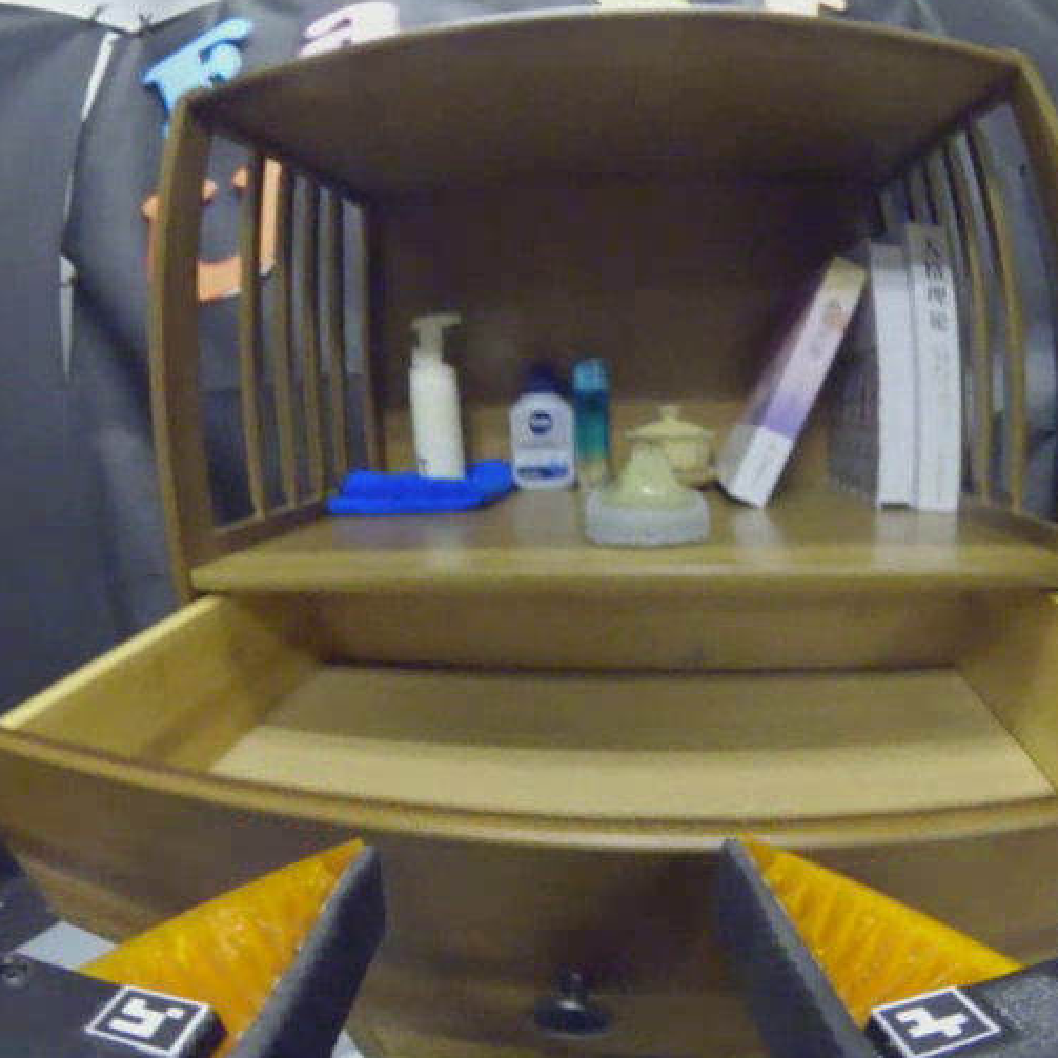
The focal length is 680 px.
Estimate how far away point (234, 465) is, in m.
0.997
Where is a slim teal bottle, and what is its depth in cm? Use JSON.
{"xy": [585, 369], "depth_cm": 60.5}
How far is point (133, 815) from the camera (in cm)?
16.4
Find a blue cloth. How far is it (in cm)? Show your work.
Pixel: (379, 489)
Endpoints: (330, 498), (512, 481)
Size in pixels = √((512 − 330)² + (498 − 481)²) = 183 px
Physical size ≈ 16.4 cm
Depth = focal length × physical size ÷ size in pixels = 680 × 16.4 ÷ 183 = 60.9 cm
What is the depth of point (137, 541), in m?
1.054
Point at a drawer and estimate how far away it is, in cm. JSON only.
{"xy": [968, 747], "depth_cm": 34.1}
